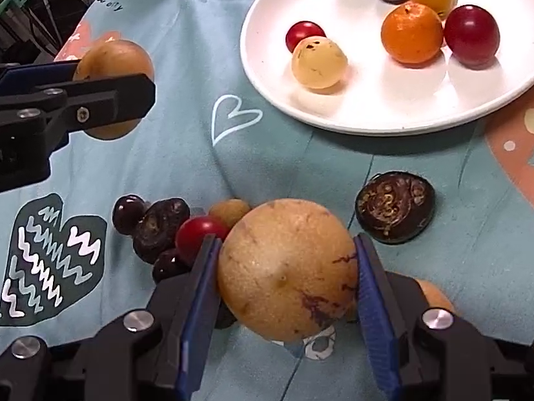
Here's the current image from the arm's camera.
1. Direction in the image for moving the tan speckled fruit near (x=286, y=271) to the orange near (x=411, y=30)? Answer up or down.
Up.
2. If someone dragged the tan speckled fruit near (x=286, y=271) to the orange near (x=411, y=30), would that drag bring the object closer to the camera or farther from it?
Farther.
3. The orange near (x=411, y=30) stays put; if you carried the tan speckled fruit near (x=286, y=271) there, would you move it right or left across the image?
Right.
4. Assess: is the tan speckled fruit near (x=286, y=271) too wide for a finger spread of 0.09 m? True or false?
False.
